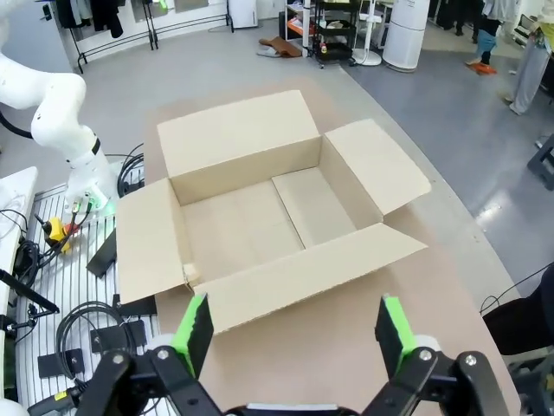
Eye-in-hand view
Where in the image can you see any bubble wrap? I can't see the bubble wrap here.
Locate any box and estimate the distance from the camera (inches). (260, 208), 26.7 in
